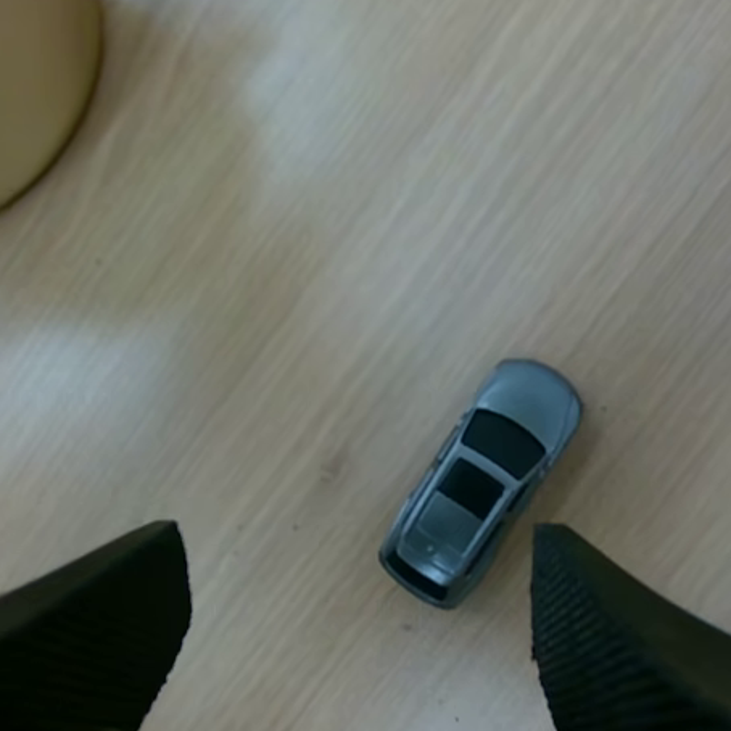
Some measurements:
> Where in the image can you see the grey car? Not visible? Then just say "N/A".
x=482, y=480
